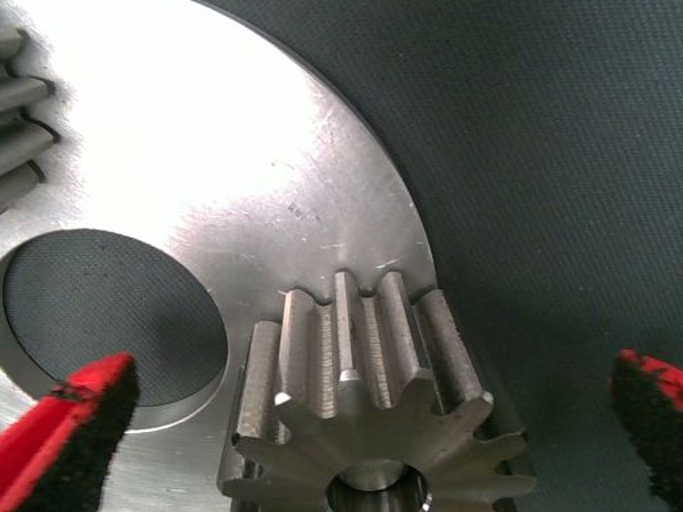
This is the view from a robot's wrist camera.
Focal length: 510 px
How far is the larger gear near (367, 455) from where the picture was taken? Roughly is fine. Reply in plain English. From where the picture was taken, the larger gear near (367, 455) is about 79 mm away.
What distance separates point (330, 480) from the camera? Roughly is fine. Reply in plain English. Relative to the camera, point (330, 480) sits at a depth of 82 mm.
What's the distance from my viewpoint to point (108, 62)? Roughly is fine. Reply in plain English. From the look of it, point (108, 62) is 83 mm from the camera.
Distance of point (528, 426) from the lens? Roughly is fine. Reply in plain English. The camera's distance to point (528, 426) comes out to 127 mm.
Can you measure point (432, 32) to the larger gear near (367, 455)? Roughly is fine. Reply in plain English. Taking depth into account, point (432, 32) and the larger gear near (367, 455) are 71 mm apart.
How far back from the lens is point (475, 243)? Roughly is fine. Reply in plain English. Looking through the camera, point (475, 243) is about 105 mm away.
Please report the distance between the lens and point (432, 32). Roughly is fine. Reply in plain English. Along the camera's viewing axis, point (432, 32) is 88 mm out.
